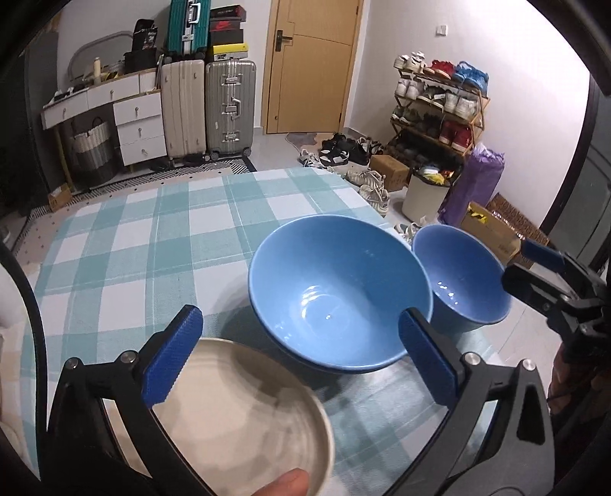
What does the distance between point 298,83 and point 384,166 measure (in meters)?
1.526

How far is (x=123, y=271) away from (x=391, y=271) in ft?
1.409

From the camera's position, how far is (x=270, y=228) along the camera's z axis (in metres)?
0.450

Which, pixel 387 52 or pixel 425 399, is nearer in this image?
pixel 425 399

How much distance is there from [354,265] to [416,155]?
72.79 inches

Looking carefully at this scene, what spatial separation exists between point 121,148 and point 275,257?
2.061m

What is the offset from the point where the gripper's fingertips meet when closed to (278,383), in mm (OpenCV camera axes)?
(-23, 125, 89)

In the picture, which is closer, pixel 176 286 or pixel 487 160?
pixel 176 286

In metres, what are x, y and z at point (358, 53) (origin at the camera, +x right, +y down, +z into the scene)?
(0.753, -2.368, 2.226)

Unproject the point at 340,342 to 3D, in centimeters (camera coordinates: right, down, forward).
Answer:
(5.0, 12.8, 26.2)

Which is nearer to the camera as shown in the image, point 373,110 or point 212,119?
point 212,119

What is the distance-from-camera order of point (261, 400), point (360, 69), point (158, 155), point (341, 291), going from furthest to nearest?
point (360, 69) → point (158, 155) → point (341, 291) → point (261, 400)

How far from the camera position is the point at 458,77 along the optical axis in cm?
110.3

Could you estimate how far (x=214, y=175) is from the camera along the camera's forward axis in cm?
170.2

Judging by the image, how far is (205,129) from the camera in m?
1.731

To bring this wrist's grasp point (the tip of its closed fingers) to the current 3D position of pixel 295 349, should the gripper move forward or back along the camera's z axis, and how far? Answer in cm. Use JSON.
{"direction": "forward", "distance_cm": 4.5}

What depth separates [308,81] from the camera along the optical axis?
7.672ft

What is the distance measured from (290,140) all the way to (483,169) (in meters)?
2.050

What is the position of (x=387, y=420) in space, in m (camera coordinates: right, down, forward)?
(0.107, 0.221, 0.201)

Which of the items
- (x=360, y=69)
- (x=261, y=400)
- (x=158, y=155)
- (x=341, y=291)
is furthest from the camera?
(x=360, y=69)

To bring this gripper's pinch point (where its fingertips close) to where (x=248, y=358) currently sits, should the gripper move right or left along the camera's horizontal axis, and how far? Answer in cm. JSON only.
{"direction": "left", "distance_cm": 5.6}

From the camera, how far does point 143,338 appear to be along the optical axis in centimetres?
24.4

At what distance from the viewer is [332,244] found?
1.051ft

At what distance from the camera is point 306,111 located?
2.613 m

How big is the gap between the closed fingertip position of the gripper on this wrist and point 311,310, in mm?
177

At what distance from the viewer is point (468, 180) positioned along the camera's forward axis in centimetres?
131.6

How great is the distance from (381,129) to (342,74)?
883 mm
